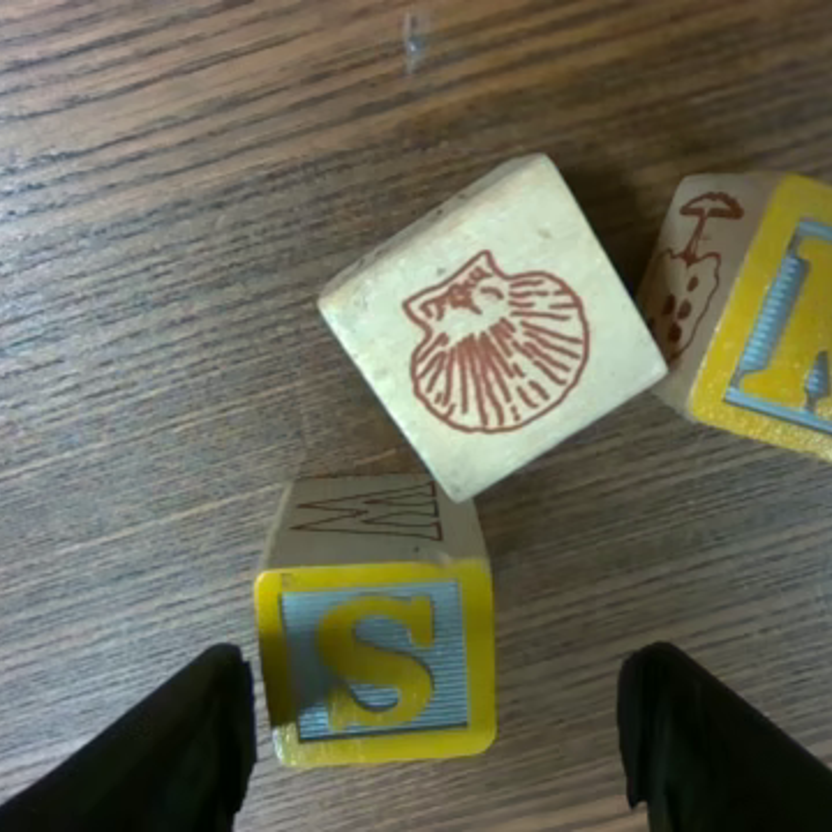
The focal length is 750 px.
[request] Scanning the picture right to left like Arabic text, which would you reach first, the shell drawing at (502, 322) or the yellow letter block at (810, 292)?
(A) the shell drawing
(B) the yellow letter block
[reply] B
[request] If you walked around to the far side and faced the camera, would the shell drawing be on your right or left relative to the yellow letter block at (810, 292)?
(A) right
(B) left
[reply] A
